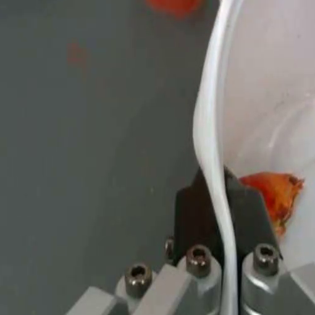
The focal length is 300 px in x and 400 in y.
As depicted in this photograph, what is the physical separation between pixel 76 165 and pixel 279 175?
0.114 m

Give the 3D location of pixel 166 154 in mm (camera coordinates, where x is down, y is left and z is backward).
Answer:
(-1, -6, -184)

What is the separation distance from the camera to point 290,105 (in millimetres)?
177

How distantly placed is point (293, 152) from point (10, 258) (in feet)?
0.538

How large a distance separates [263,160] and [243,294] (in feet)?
0.313

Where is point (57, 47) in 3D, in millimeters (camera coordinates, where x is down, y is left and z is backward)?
(-55, 67, -213)

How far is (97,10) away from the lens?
8.93 inches

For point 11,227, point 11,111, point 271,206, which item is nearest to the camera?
point 271,206

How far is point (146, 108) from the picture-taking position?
0.196m

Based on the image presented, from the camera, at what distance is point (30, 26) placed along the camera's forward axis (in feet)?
0.719

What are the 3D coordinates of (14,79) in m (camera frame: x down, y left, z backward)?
(-0.037, 0.090, -0.202)

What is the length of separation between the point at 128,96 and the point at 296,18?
105 mm

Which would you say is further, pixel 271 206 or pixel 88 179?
pixel 88 179

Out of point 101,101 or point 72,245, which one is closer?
point 72,245

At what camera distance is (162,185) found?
0.578ft

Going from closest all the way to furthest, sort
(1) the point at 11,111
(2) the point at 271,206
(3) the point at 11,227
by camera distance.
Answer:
(2) the point at 271,206, (3) the point at 11,227, (1) the point at 11,111

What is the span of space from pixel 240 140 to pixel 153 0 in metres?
0.113

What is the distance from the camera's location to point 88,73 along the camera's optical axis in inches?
8.08

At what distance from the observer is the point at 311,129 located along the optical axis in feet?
0.584

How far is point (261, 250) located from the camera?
0.091 meters

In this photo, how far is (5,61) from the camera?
20.7cm

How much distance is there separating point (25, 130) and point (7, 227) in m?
0.046

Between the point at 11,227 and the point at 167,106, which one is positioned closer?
the point at 11,227
